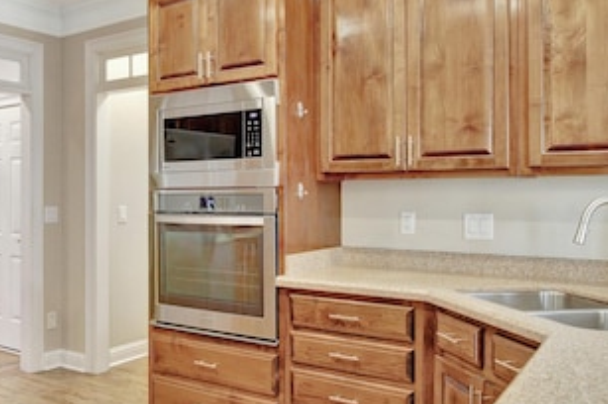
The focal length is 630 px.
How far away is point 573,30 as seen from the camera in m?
2.72

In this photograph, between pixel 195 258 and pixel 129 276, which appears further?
pixel 129 276

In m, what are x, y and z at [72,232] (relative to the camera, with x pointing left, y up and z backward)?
(1.72, -0.23, -4.45)

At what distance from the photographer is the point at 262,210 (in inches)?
117

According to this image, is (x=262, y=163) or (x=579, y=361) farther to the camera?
(x=262, y=163)

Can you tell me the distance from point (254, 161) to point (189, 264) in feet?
2.15

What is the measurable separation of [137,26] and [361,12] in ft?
5.76

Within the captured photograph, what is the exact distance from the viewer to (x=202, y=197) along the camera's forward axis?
3106 millimetres

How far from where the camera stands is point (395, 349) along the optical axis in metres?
2.74

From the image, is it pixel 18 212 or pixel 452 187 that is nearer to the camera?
pixel 452 187

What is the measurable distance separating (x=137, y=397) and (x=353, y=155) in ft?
6.88

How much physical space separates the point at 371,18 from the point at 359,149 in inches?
24.3

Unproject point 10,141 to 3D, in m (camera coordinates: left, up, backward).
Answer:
(2.37, 0.49, -4.76)

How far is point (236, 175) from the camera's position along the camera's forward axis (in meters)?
3.00

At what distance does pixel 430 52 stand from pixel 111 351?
3.13 m

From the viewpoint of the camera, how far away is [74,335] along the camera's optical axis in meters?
4.45

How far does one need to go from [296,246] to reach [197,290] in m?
0.55

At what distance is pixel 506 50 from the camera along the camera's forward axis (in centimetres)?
285

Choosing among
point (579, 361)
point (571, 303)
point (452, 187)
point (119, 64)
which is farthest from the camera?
point (119, 64)

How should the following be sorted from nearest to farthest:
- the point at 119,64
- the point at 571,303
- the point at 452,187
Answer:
the point at 571,303
the point at 452,187
the point at 119,64

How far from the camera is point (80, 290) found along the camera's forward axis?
444 cm

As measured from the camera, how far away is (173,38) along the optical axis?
10.5 feet

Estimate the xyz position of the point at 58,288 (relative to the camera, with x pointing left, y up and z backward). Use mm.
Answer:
(1834, -649, -4473)
